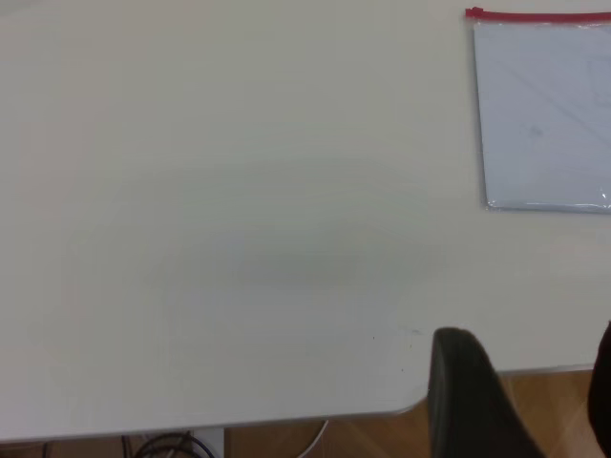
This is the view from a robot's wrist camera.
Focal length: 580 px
What's the difference between how far the spot at pixel column 355, row 95 is and how far the spot at pixel column 532, row 348 is from the camera? Use centimeters. Roughly is fine. -> Close to 10 cm.
Check if the spot at pixel column 571, row 27 is closer to camera than the spot at pixel column 583, row 256. -> No.
Distance between the spot at pixel column 583, row 256 and the bag at pixel column 549, row 110 please
Use centimeters. Roughly is fine. -> Straight line: 15 cm.
How far is the spot at pixel column 571, row 27 away from the spot at pixel column 319, row 111? Use centimeters. Roughly is fine. -> The distance is about 28 cm.
Which one is more distant from the lens: the spot at pixel column 559, row 365 or the spot at pixel column 319, row 111? -> The farther one is the spot at pixel column 319, row 111.
Next, the distance between the spot at pixel column 532, row 348 and the spot at pixel column 355, row 95. Use centimeters. Roughly is fine. -> I get 29 cm.
